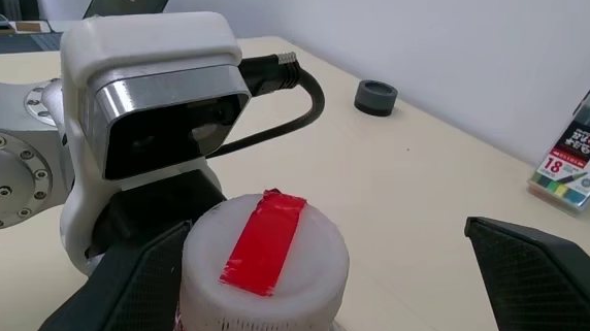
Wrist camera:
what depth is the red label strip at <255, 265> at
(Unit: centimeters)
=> 9.6
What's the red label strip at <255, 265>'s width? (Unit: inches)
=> 0.5
